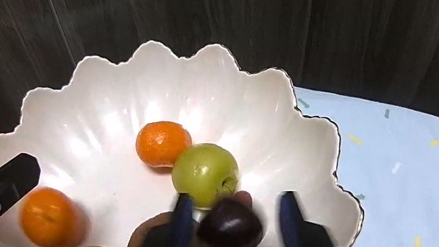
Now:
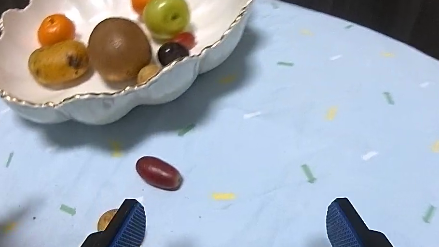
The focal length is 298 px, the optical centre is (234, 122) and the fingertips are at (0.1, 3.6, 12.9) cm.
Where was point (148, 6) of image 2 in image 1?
[181, 168]
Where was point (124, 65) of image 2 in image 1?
out of view
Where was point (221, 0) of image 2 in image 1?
[254, 123]
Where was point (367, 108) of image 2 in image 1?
out of view
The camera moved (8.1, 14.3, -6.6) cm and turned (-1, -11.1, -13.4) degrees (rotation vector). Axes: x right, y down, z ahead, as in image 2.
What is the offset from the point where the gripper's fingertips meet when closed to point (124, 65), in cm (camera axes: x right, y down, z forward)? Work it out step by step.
In image 1: out of view, so can't triangulate
Depth ≈ 22.9 cm
Right of the camera ≈ -9.0 cm
Down from the camera ≈ -4.6 cm
Offset = (right, down, depth) - fingertips = (-9.0, -4.6, 22.9) - (0.1, 3.6, 12.9) = (-9.1, -8.2, 10.0) cm
If I closed now, would that point be between the fingertips? no
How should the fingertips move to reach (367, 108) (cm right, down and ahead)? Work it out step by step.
In image 1: out of view, so can't triangulate
Depth ≈ 23.7 cm
Right of the camera ≈ 11.4 cm
Down from the camera ≈ -1.2 cm
Offset = (right, down, depth) - fingertips = (11.4, -1.2, 23.7) - (0.1, 3.6, 12.9) = (11.3, -4.8, 10.8) cm
If I closed now, would that point be between the fingertips? no
